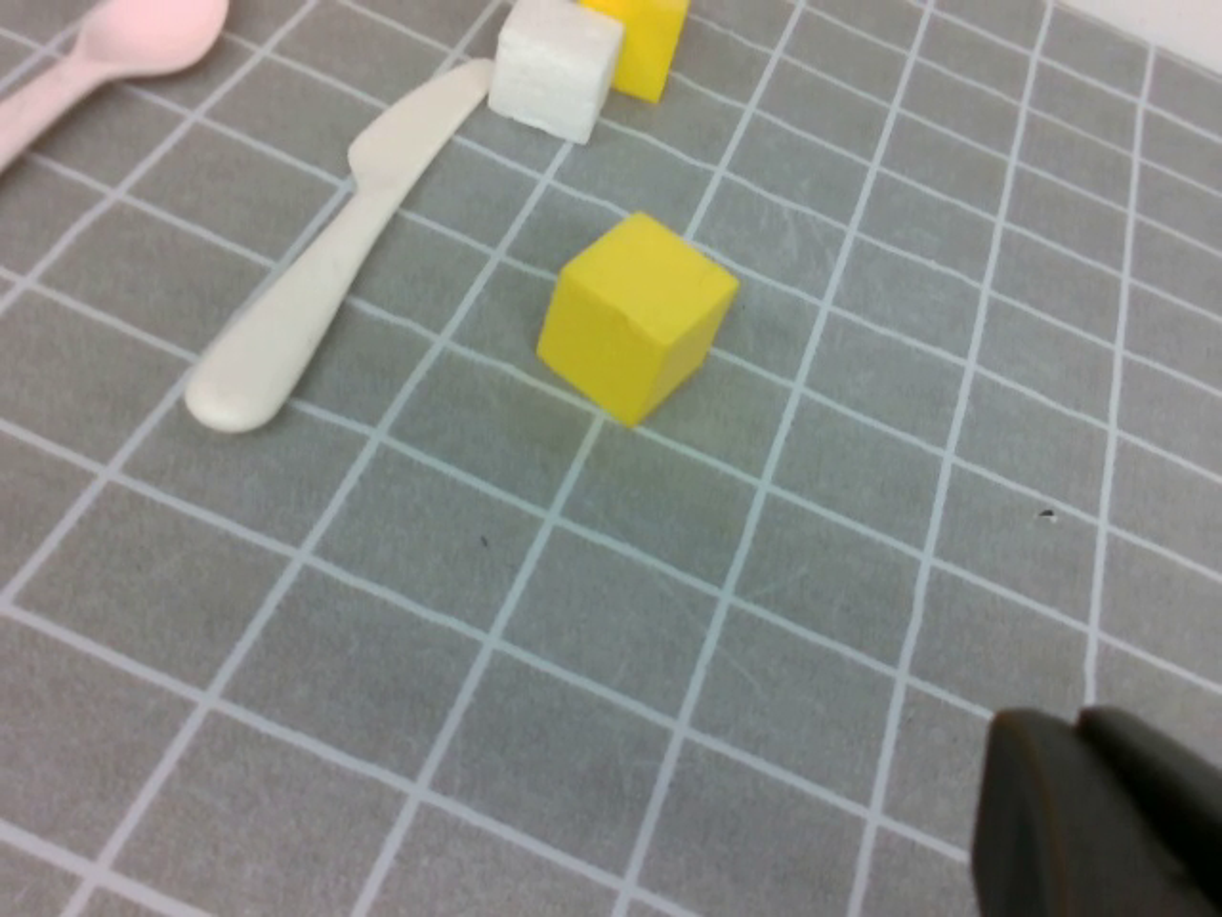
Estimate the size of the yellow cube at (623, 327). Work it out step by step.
Real size ~ 4.9 cm
Edge pixels: (577, 389), (686, 243)
Size in the image = sqrt((686 - 577)**2 + (389 - 243)**2) = 182 px
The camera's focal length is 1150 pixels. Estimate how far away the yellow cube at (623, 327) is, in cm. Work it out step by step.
Distance = focal length * real size / size in the image = 1150 * 4.9 / 182 = 31.0 cm
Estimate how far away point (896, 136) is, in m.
0.425
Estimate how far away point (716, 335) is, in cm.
34.5
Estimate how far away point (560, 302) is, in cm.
30.3
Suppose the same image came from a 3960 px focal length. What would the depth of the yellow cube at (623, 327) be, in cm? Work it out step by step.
Distance = focal length * real size / size in the image = 3960 * 4.9 / 182 = 106.6 cm
